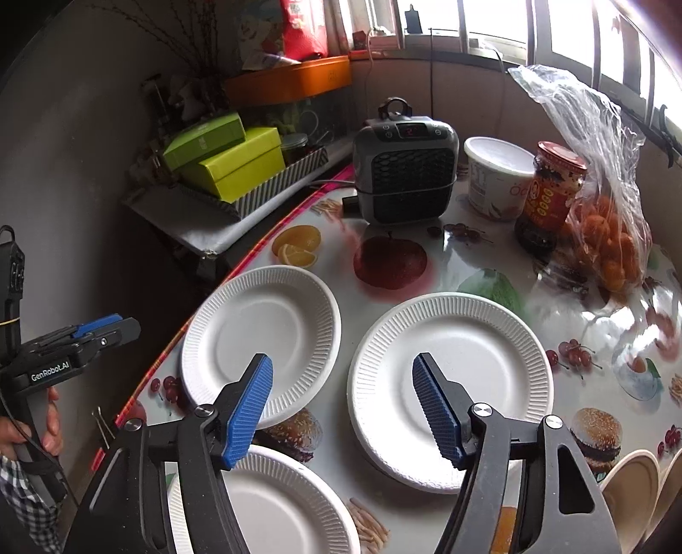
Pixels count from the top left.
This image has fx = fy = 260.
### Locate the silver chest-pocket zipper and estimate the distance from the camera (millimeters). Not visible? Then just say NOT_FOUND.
NOT_FOUND

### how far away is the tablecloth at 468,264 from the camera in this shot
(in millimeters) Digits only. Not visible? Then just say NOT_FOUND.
272

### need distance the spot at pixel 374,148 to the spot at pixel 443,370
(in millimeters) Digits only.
215

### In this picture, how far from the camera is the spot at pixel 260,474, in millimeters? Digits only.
167

